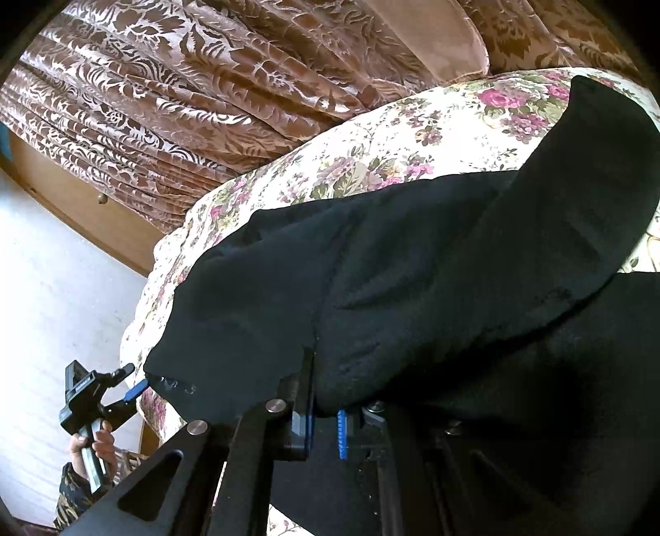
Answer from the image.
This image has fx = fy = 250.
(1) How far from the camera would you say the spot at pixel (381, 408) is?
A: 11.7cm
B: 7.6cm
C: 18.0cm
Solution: B
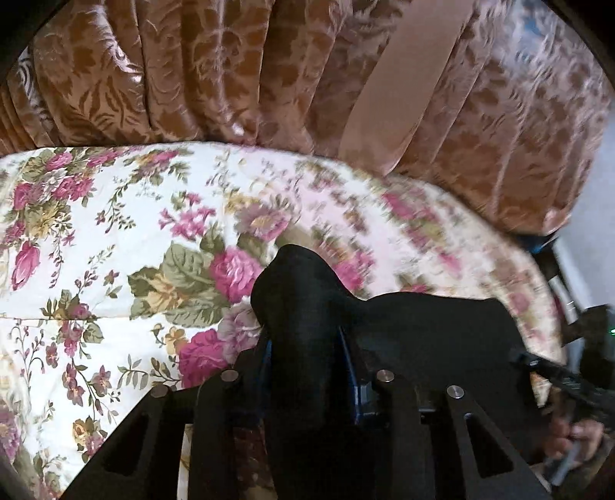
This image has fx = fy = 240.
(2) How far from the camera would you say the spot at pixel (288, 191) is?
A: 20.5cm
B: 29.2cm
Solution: B
